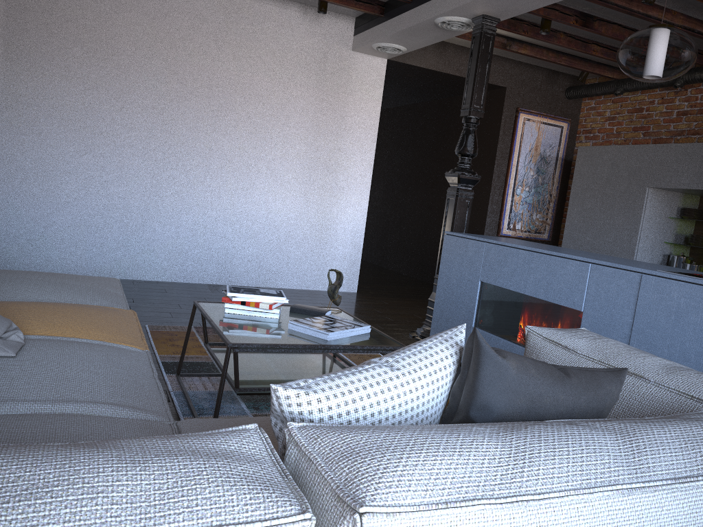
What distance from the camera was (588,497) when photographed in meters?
0.85

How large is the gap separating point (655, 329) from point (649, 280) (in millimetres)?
221

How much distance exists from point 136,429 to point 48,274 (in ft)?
6.56

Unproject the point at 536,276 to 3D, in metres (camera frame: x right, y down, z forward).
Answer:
(1.03, 0.05, 3.40)

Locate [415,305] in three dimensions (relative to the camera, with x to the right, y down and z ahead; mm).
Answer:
(635, 383, 6088)

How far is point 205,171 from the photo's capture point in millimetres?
5631

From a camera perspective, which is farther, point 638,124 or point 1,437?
point 638,124

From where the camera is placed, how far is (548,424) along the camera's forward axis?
41.0 inches

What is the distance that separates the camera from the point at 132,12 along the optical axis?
5.18 m

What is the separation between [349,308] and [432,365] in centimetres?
435

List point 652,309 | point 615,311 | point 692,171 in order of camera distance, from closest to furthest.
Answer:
point 652,309
point 615,311
point 692,171

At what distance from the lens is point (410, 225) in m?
8.56

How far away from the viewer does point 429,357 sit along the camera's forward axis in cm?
115

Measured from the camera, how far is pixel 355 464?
0.78 meters

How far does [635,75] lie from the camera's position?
3010 millimetres

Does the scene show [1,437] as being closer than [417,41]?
Yes

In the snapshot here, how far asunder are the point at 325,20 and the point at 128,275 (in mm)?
3034

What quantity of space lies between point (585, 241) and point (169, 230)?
406cm

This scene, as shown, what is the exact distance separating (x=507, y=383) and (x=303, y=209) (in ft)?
16.6

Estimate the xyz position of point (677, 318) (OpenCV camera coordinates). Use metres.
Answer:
(1.38, 0.22, 2.59)

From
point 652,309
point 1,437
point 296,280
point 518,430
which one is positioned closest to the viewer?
point 518,430

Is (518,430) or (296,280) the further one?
(296,280)

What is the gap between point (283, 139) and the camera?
587cm
